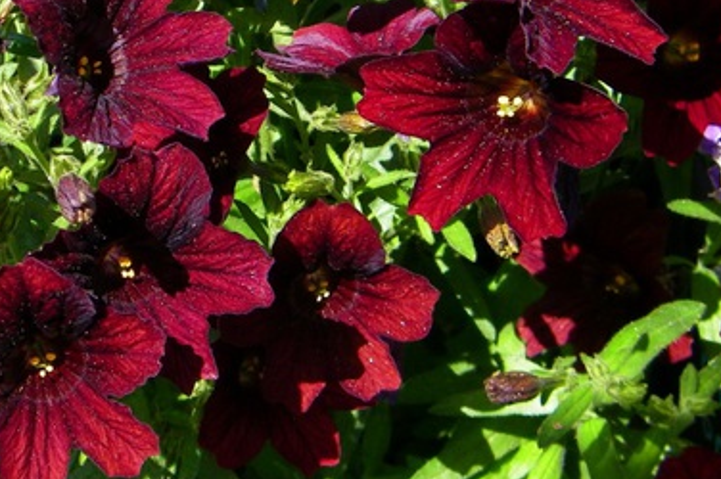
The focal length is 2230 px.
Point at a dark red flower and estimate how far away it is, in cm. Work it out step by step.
Pixel: (489, 121)
Endpoints: (372, 62), (587, 167)
Size in the image = sqrt((587 - 372)^2 + (167 - 62)^2) = 239 px
True size: about 5.6 cm
Distance = focal length * true size / size in the image = 2230 * 5.6 / 239 = 52.3 cm
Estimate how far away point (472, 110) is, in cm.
52.2
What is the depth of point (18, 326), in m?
0.512
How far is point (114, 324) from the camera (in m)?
0.514
